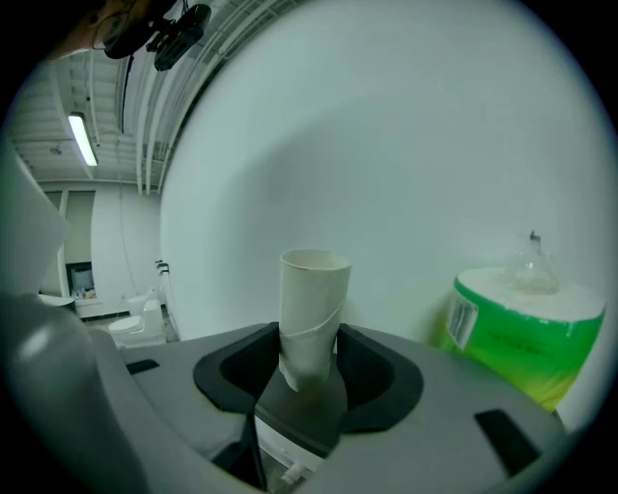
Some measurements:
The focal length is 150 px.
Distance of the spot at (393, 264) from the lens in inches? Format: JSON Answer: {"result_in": 4.3}
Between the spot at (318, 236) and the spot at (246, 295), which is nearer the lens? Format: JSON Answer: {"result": "spot at (318, 236)"}
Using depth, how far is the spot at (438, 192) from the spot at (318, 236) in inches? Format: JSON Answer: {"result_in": 4.5}
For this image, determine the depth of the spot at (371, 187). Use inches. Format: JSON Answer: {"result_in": 4.6}
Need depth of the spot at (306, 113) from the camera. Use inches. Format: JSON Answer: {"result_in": 5.8}
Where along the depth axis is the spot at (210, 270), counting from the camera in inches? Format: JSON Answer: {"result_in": 12.9}
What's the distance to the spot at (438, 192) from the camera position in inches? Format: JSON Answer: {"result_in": 3.4}
